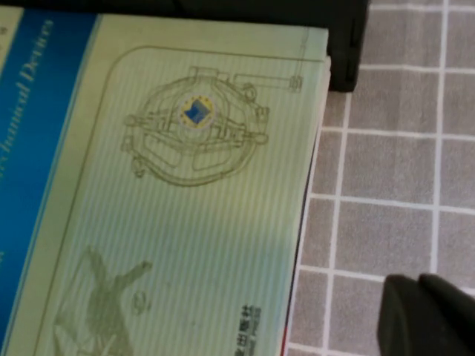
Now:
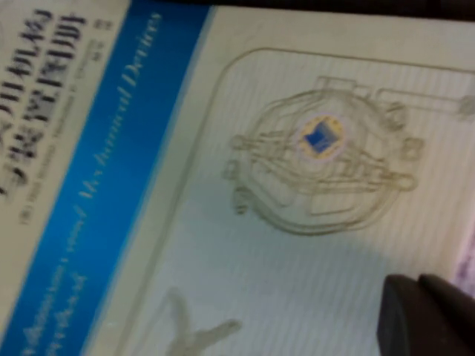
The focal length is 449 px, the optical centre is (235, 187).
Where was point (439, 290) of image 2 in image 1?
on the gripper
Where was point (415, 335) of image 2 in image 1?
on the gripper
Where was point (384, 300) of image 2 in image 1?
on the gripper
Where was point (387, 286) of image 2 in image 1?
on the gripper
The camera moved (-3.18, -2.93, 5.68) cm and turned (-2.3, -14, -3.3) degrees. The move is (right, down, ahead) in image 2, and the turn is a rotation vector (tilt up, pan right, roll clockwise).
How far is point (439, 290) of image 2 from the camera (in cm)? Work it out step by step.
Match in image 1: it moves with the camera, so can't triangulate
Depth by eye ≈ 10.3 cm
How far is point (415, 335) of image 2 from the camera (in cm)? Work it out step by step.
Match in image 1: it moves with the camera, so can't triangulate
Depth by eye ≈ 8.6 cm
